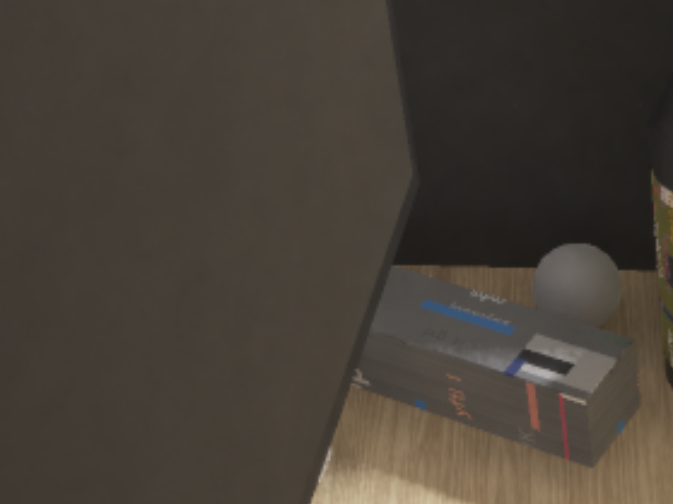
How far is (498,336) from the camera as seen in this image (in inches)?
33.52

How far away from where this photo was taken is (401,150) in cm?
75.4

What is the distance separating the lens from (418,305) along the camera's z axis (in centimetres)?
87.8

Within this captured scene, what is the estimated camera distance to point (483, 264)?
95.8 cm

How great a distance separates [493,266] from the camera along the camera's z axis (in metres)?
0.958

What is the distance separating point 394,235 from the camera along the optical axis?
2.455ft

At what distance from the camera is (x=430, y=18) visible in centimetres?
87.5

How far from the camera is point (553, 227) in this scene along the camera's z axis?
3.063ft

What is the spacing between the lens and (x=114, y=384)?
0.482 m
